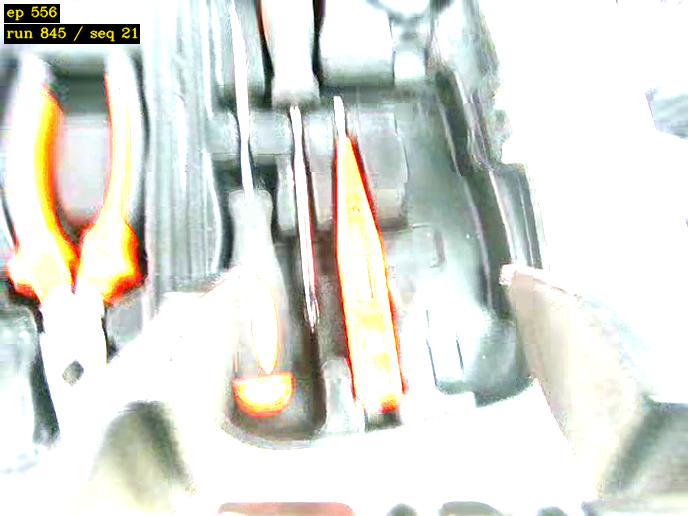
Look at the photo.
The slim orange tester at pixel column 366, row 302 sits 157 millimetres from the camera.
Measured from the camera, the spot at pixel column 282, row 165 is 175 millimetres away.
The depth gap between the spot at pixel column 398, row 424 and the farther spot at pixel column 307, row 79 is 33 millimetres.
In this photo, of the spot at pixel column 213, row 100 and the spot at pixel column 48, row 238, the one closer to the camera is the spot at pixel column 48, row 238.
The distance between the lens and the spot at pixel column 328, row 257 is 168 millimetres.
